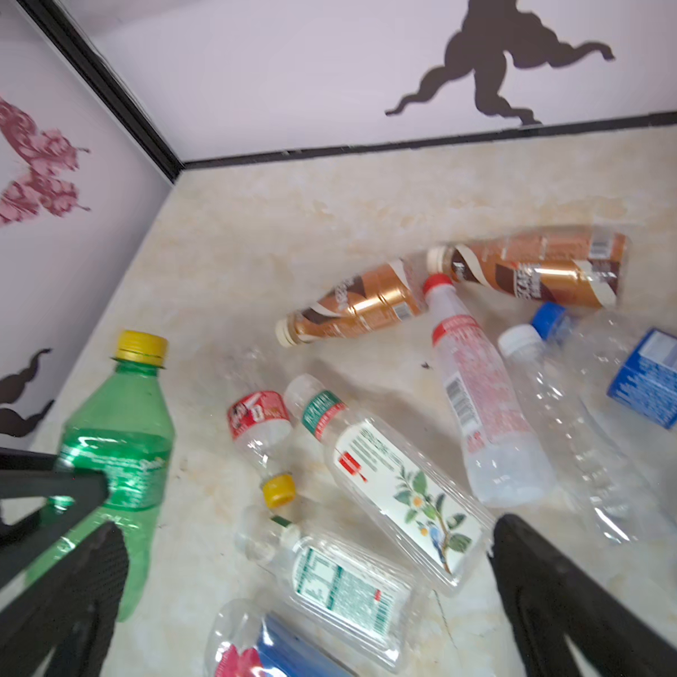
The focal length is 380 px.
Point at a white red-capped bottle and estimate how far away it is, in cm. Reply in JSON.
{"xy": [509, 471], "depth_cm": 26.4}
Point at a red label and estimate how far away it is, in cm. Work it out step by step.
Location: (261, 405)
Edges: (228, 421), (283, 401)
Apparent size = √((283 − 228)² + (421 − 401)²) = 59 px
Physical size ≈ 5.7 cm
Depth = focal length × physical size / apparent size = 380 × 5.7 / 59 = 36.7 cm
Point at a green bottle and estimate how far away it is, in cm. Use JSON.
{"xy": [118, 433], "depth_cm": 22.2}
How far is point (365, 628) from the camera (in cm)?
25.8
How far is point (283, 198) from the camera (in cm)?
58.7
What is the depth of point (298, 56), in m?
0.521
